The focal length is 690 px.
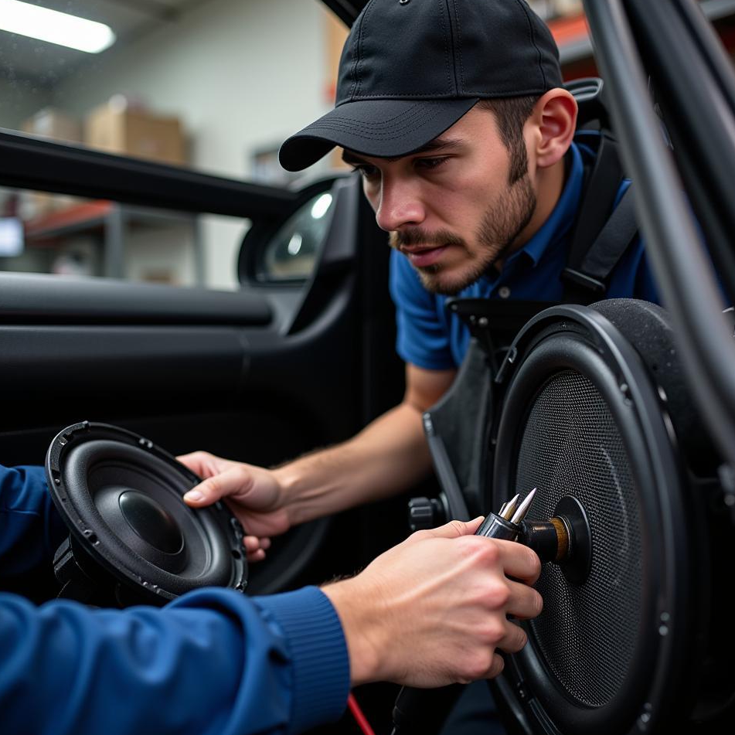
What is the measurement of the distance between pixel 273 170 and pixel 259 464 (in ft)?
9.20

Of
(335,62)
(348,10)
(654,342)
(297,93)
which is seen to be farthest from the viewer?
(297,93)

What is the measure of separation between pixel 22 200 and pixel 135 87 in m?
0.88

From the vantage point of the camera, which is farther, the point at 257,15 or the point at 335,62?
the point at 257,15

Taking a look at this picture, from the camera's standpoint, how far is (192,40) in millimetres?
4030

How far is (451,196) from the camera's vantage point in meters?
0.79

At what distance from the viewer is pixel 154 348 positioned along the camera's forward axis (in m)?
1.00

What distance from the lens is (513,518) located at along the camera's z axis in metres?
0.56

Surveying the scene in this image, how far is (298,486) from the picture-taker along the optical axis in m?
0.95

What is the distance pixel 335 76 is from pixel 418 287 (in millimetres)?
1663

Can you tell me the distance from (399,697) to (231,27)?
3.90 m

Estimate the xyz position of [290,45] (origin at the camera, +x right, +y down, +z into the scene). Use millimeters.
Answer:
(-383, -1613, 3504)

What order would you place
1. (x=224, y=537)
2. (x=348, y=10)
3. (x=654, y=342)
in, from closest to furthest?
(x=654, y=342), (x=224, y=537), (x=348, y=10)

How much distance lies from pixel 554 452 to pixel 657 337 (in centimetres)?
16

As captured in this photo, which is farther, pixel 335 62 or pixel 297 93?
pixel 297 93

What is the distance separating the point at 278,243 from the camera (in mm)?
1388

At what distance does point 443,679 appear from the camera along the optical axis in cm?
51

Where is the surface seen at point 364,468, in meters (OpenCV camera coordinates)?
(0.00, 0.15, 1.03)

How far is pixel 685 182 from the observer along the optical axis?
0.43 m

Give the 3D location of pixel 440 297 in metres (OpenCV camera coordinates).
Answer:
(0.11, -0.10, 1.02)

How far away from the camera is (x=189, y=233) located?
14.0ft

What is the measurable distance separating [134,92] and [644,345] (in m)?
3.88
